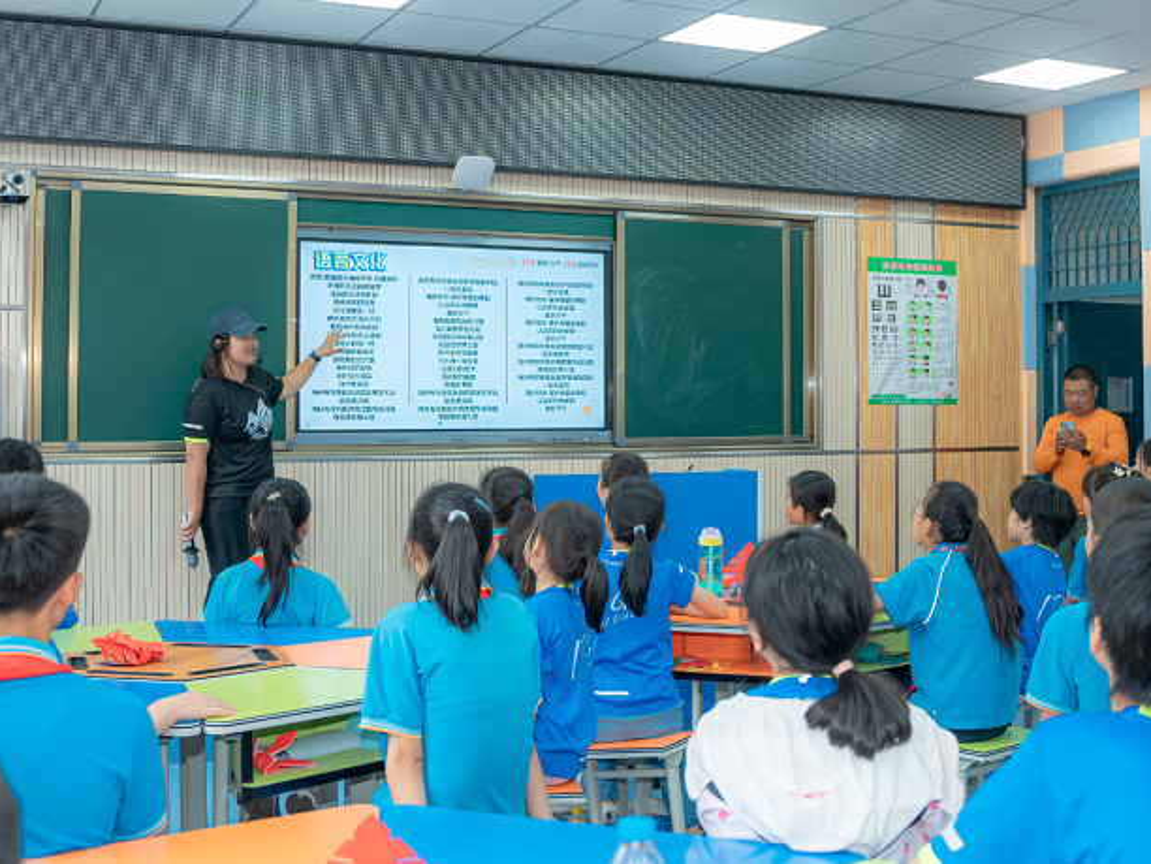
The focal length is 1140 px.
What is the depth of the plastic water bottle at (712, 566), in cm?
444.5
